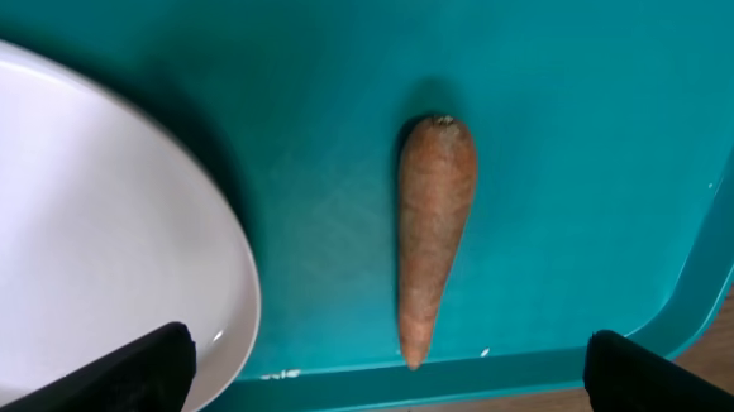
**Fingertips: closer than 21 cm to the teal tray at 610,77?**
yes

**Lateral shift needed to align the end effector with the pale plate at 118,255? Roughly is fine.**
About 11 cm left.

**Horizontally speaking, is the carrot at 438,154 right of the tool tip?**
yes

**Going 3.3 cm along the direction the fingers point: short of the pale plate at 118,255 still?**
yes

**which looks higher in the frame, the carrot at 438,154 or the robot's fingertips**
In the frame, the carrot at 438,154 appears higher than the robot's fingertips.

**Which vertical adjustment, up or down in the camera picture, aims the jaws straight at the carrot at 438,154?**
Up in the wrist-cam view.

